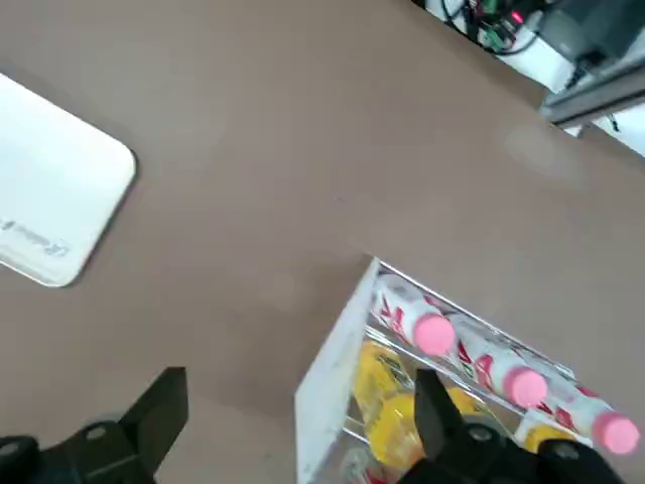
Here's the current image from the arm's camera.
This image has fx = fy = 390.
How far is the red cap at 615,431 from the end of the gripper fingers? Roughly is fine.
17 inches
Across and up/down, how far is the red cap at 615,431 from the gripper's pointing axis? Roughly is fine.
right 12 inches; down 7 inches
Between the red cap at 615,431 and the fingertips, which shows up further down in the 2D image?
the red cap at 615,431
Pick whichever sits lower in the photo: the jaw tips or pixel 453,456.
pixel 453,456
